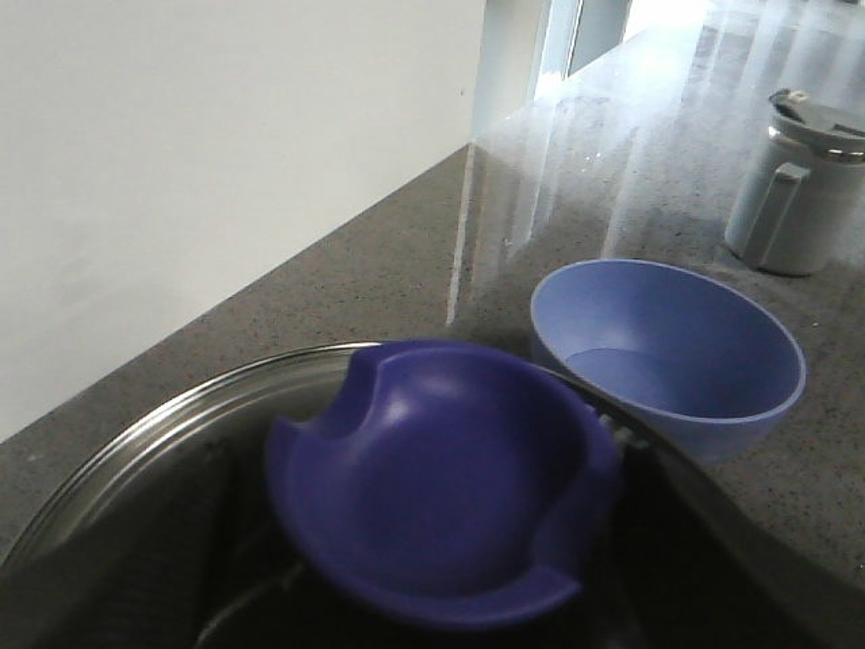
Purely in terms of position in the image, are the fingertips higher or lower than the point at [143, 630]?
The fingertips are higher in the image.
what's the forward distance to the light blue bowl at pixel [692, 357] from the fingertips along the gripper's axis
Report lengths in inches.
In the pointing direction, the distance still to close between the jaws and the light blue bowl at pixel [692, 357] is 11.6in.
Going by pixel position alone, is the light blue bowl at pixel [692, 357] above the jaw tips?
Yes.
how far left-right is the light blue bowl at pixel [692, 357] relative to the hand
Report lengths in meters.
The lateral move that lines the hand up with the light blue bowl at pixel [692, 357] is 0.172m right.
